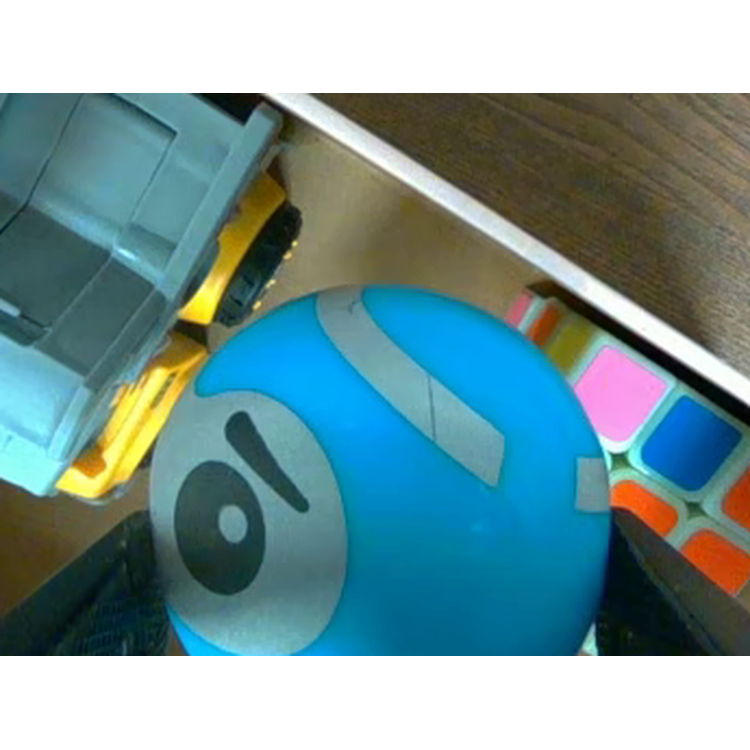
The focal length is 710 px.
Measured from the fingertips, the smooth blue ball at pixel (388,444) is 3cm away.
